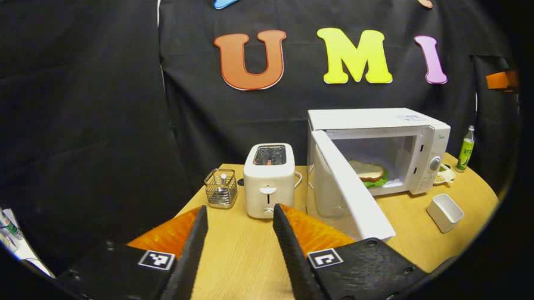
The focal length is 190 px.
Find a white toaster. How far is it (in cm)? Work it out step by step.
Position in the image: (270, 178)
Edge pixels: (243, 182), (295, 180)
Size in pixels = sqrt((295 - 243)**2 + (182 - 180)**2) = 52 px
Real size ~ 11.0 cm
Depth = focal length * real size / size in pixels = 190 * 11.0 / 52 = 40.2 cm
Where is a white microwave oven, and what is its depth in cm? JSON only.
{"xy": [382, 118], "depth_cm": 41.3}
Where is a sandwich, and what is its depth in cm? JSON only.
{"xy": [369, 172], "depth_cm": 41.1}
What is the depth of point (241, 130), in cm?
78.1
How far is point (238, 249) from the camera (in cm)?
32.2
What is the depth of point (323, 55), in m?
0.680
